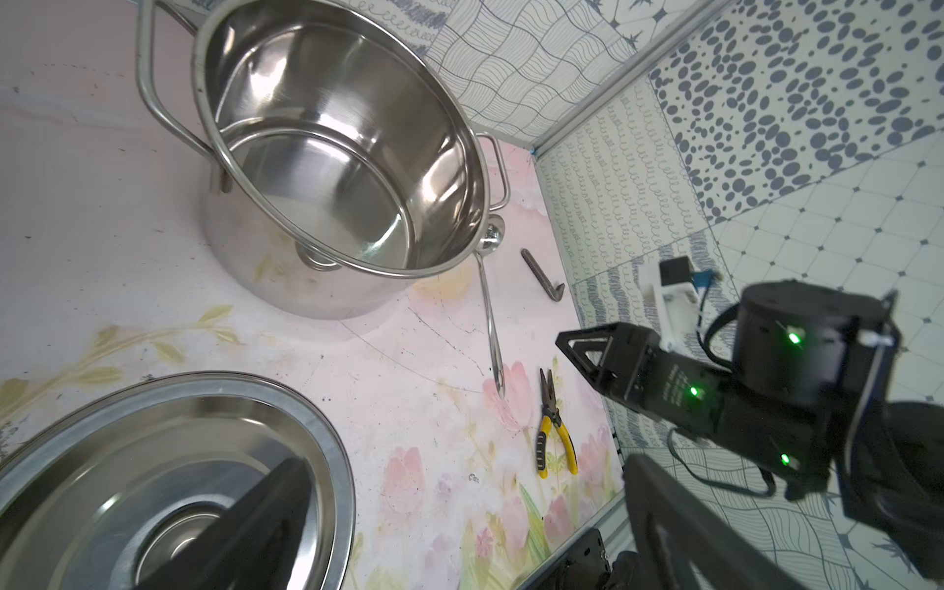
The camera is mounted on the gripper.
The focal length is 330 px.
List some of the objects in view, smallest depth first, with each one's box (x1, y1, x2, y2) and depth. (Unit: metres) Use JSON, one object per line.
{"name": "round metal lid", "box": [0, 372, 355, 590], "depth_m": 0.240}
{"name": "stainless steel pot", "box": [137, 0, 510, 318], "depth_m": 0.456}
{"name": "yellow black pliers", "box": [536, 369, 578, 478], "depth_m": 0.554}

